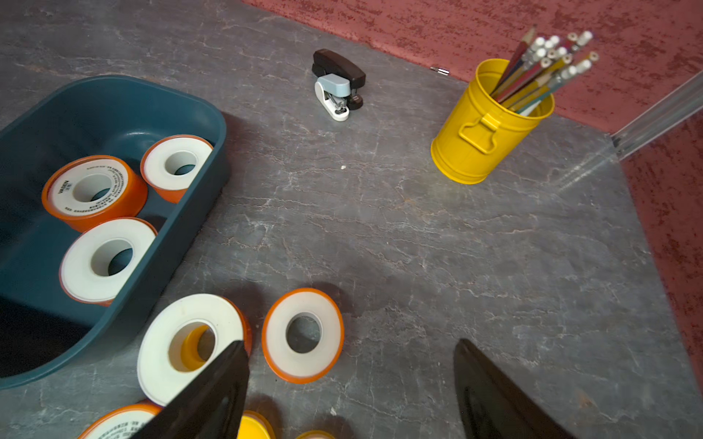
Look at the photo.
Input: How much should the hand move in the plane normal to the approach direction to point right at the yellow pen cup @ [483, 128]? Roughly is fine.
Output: right by 152 millimeters; up by 44 millimeters
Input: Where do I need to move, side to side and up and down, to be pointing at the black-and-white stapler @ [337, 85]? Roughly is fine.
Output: left by 16 millimeters; up by 85 millimeters
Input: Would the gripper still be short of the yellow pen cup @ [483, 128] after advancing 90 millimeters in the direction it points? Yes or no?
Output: yes
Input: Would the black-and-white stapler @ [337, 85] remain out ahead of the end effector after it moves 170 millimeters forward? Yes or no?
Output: yes
